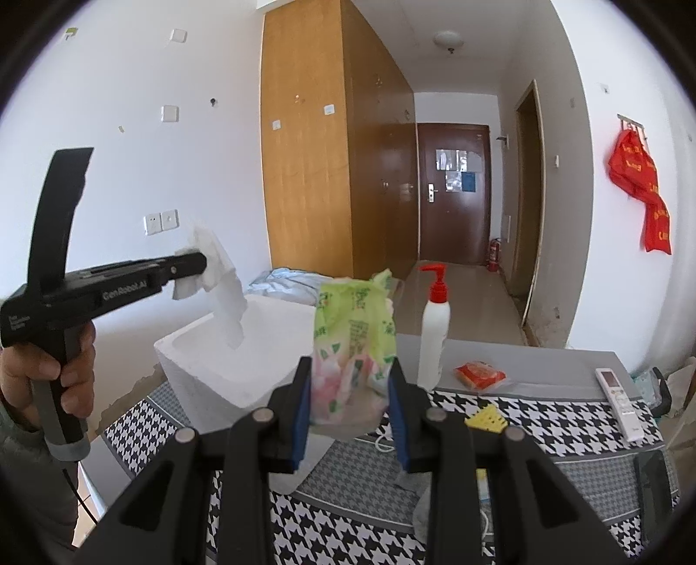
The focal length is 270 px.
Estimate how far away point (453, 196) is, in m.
3.34
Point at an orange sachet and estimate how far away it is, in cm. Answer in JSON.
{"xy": [481, 374], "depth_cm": 38.6}
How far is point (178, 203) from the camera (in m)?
1.01
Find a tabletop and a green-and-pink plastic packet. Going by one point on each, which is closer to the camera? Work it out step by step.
Tabletop: pixel (561, 378), depth ≈ 36.0 cm
Green-and-pink plastic packet: pixel (355, 343), depth ≈ 11.2 cm
Comparison: 11.2 < 36.0
Closer to the camera: green-and-pink plastic packet
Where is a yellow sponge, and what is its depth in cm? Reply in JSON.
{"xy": [486, 417], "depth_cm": 25.5}
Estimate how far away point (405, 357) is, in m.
0.49
